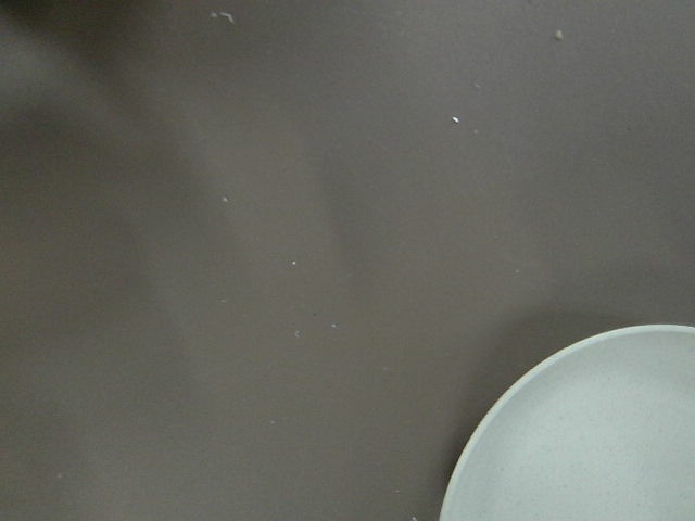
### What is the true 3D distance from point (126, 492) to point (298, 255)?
approximately 13.5 centimetres

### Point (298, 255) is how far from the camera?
approximately 24.4 centimetres

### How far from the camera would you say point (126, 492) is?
approximately 23.2 centimetres

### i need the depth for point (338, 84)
approximately 25.1 centimetres

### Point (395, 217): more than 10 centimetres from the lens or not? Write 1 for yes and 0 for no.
1

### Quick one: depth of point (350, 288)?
approximately 24.4 centimetres

